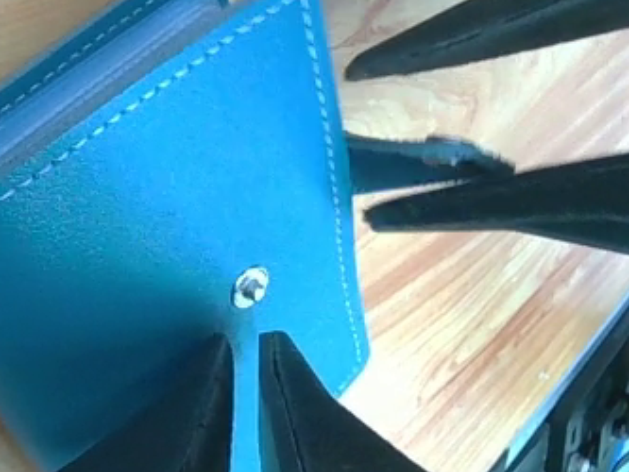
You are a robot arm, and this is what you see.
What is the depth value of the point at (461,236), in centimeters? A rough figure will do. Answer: 28 cm
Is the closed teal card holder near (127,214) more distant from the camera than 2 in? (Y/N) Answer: Y
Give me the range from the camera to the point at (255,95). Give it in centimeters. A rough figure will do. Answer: 13 cm
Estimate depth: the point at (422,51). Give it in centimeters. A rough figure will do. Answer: 14 cm
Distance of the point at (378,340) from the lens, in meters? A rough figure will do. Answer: 0.24 m
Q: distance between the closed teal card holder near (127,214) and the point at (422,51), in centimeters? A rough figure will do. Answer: 6 cm
